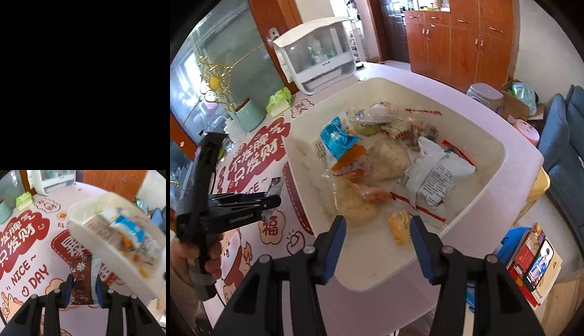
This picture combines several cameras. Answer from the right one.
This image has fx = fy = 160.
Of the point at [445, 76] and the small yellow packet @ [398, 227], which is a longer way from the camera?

The point at [445, 76].

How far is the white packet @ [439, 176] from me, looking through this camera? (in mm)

179mm.

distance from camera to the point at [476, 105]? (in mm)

330mm.

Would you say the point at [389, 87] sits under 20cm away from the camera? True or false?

False.

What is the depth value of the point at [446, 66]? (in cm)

137.8cm.

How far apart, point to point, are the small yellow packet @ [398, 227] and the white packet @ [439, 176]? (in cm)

8.3cm.

